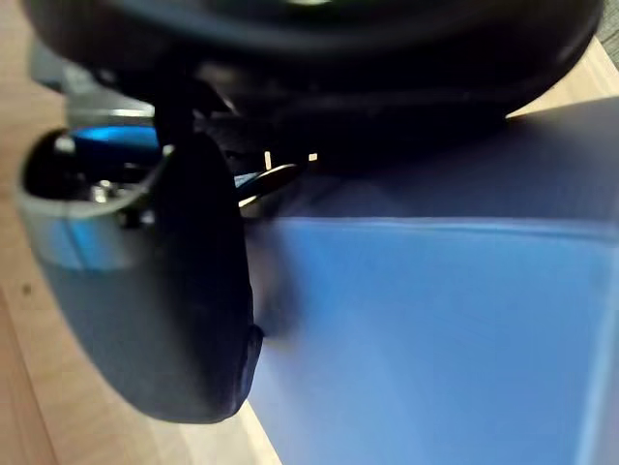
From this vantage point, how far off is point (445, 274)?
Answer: 43 mm.
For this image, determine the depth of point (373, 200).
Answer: 55 mm.
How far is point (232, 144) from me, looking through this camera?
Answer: 78 mm.
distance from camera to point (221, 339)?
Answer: 64 mm.
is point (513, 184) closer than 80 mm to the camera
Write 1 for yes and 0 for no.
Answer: 1
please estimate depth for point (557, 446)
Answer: 41 mm.
